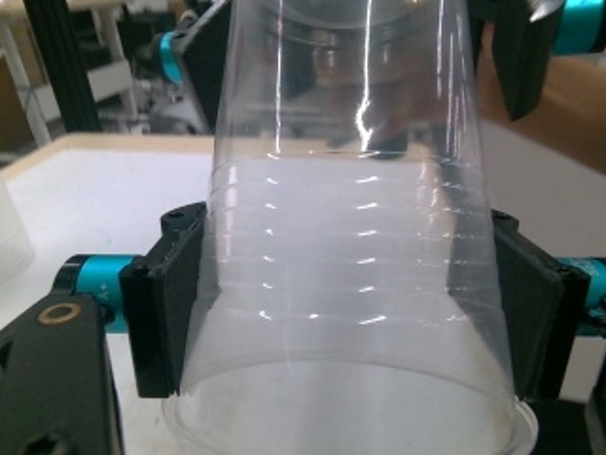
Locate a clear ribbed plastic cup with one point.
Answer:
(351, 264)

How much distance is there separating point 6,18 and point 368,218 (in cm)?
230.5

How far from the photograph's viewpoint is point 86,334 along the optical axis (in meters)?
0.06

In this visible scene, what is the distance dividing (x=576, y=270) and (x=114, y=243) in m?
0.38

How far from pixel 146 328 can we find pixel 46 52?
1.41 metres

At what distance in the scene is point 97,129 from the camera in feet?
4.33

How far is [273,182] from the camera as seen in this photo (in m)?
0.08

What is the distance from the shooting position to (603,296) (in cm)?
7.8

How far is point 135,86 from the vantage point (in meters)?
2.89

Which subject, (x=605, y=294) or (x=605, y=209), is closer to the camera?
(x=605, y=294)

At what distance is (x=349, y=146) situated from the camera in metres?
0.08

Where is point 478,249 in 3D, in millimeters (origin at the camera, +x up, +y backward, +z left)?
(-4, -78, -33)

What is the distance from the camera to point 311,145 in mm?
79

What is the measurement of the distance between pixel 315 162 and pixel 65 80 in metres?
1.42

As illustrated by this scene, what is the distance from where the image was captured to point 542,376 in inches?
3.12

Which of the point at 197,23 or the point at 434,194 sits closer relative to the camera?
the point at 434,194

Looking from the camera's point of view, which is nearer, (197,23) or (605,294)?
(605,294)

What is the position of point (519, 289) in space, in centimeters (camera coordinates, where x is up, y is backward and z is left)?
(-1.3, -8.4, -4.4)
